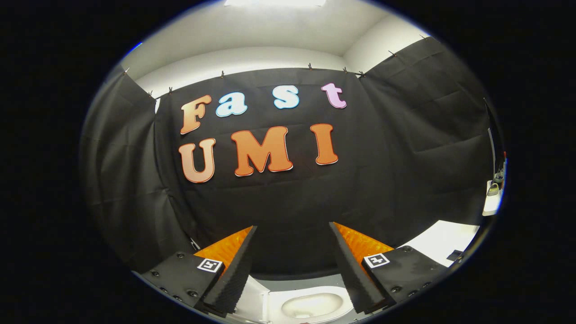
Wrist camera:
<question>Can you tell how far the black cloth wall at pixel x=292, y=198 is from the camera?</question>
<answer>~929 mm.</answer>
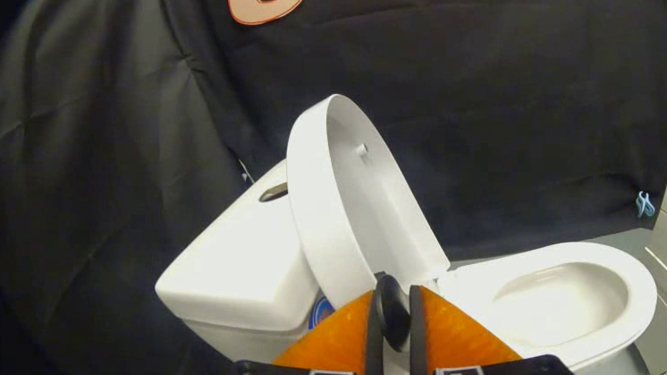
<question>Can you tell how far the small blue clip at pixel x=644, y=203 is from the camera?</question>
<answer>~679 mm.</answer>
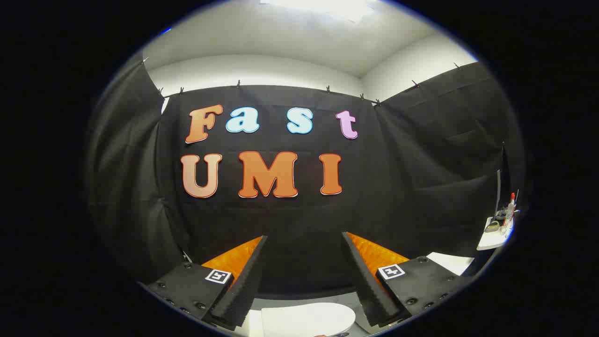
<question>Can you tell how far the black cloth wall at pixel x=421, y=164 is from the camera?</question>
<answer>~1000 mm.</answer>
